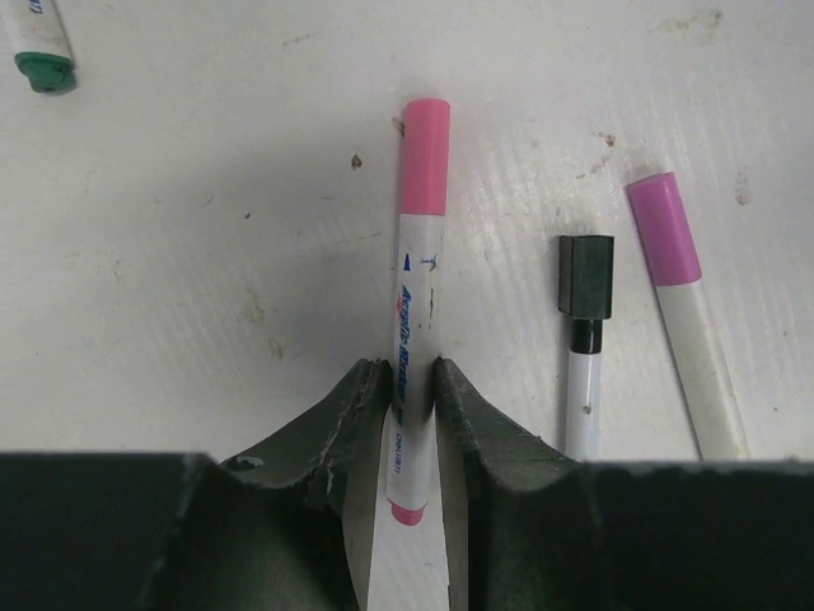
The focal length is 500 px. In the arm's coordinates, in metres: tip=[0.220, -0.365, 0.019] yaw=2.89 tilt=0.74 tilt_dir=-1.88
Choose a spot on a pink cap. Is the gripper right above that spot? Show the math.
Pink cap: pixel (654, 196)
Spot straight below the gripper: (407, 371)
Gap right in the image ≈ 0.069 m
Gap up in the image ≈ 0.051 m
Image right, in the arm's axes = (cos(yaw), sin(yaw)) = (cos(2.89), sin(2.89)) = (-0.969, 0.249)
Image up, in the arm's axes = (-sin(yaw), cos(yaw)) = (-0.249, -0.969)
Move = gap right * image right + gap up * image up = 0.069 * (-0.969, 0.249) + 0.051 * (-0.249, -0.969) = (-0.080, -0.032) m
New position = tip + move = (0.220, -0.365) + (-0.080, -0.032) = (0.140, -0.397) m
Distance to move = sqrt((-0.080)^2 + (-0.032)^2) = 0.086 m
Lined up (within 0.02 m)? 0.086 >= 0.02, so no
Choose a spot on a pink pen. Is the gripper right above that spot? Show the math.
Pink pen: pixel (425, 147)
Spot straight below the gripper: (407, 371)
Gap right in the image ≈ 0.004 m
Gap up in the image ≈ 0.064 m
Image right, in the arm's axes = (cos(yaw), sin(yaw)) = (cos(2.89), sin(2.89)) = (-0.969, 0.249)
Image up, in the arm's axes = (-sin(yaw), cos(yaw)) = (-0.249, -0.969)
Move = gap right * image right + gap up * image up = 0.004 * (-0.969, 0.249) + 0.064 * (-0.249, -0.969) = (-0.020, -0.061) m
New position = tip + move = (0.220, -0.365) + (-0.020, -0.061) = (0.200, -0.426) m
Distance to move = sqrt((-0.020)^2 + (-0.061)^2) = 0.064 m
Lined up (within 0.02 m)? 0.064 >= 0.02, so no
